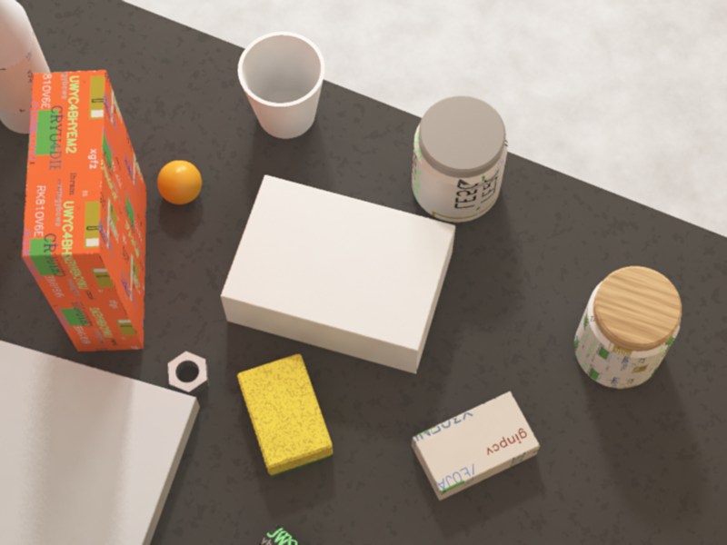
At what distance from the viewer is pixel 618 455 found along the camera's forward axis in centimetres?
115.4

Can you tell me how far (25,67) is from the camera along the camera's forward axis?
3.897 feet

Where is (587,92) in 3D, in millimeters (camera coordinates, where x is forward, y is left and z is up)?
(2070, -342, 275)

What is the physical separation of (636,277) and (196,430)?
39.3cm

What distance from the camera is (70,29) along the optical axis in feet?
4.338

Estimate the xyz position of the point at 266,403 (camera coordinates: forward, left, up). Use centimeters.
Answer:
(114.0, 8.1, -11.0)

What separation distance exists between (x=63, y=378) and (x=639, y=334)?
1.584ft

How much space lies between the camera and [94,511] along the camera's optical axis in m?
1.109

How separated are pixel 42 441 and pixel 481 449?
14.42 inches

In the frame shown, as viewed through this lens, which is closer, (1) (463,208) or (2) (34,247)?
(2) (34,247)

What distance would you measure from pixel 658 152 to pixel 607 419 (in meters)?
0.945

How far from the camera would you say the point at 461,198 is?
1.188 metres

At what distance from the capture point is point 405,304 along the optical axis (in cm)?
114.4

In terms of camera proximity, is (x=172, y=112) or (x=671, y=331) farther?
(x=172, y=112)

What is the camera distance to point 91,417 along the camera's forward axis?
44.91 inches

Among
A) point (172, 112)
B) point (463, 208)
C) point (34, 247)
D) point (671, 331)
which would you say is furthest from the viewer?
point (172, 112)

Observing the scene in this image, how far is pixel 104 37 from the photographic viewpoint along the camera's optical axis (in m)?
1.318
